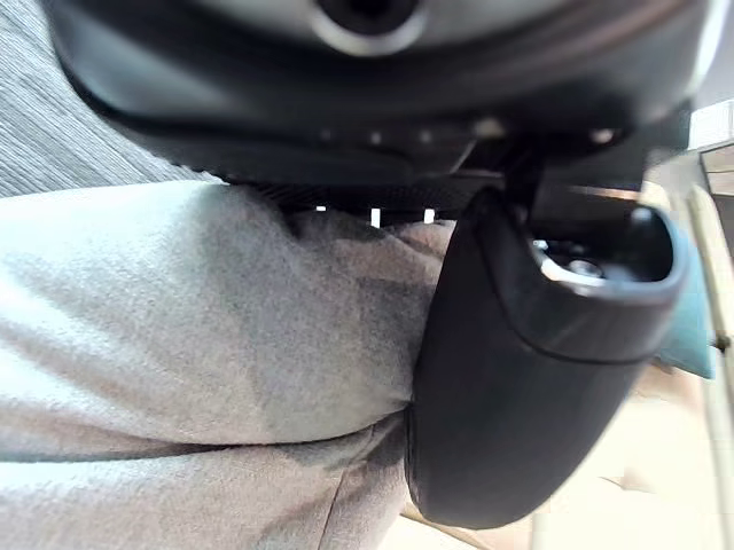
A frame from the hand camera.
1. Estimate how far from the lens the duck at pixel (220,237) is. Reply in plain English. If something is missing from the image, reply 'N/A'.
N/A
2. Range to pixel (196,267)? Reply in plain English.
That's 0.068 m.
3. is there a grey cloth here
Reply YES or NO.
YES.
4. If I'm looking through this camera, how far away is pixel (234,199)? Reply in plain English.
Its depth is about 0.072 m.
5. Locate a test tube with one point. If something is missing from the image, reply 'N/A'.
N/A
